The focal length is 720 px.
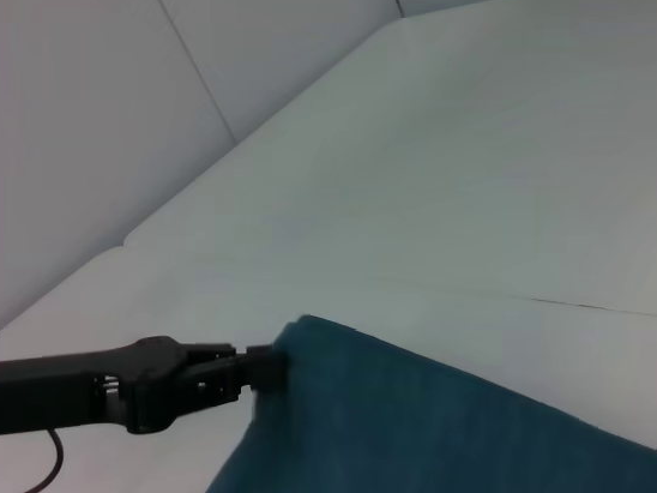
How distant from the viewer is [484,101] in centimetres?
75.4

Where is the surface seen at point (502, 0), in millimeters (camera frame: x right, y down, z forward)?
(244, -344, 1010)

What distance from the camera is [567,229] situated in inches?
20.18

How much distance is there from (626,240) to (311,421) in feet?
0.780

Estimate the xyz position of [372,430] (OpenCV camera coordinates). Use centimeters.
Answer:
(2.5, 10.4, 41.2)

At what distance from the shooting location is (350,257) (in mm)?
606

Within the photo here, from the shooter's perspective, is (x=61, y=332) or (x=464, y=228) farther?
(x=61, y=332)

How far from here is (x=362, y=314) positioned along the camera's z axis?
53.0 cm

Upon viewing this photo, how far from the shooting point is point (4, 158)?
2.592 feet

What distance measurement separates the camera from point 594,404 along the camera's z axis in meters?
0.378

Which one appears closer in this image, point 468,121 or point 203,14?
point 468,121

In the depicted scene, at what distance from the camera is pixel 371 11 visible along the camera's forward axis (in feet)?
3.700

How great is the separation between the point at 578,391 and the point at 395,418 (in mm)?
101

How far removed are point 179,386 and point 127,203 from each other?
0.552 metres

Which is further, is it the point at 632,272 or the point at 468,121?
the point at 468,121

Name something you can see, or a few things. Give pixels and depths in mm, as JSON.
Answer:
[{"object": "pale panelled wall", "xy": [205, 42], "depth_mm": 935}]

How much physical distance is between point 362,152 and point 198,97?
0.277m

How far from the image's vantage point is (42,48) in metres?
0.799
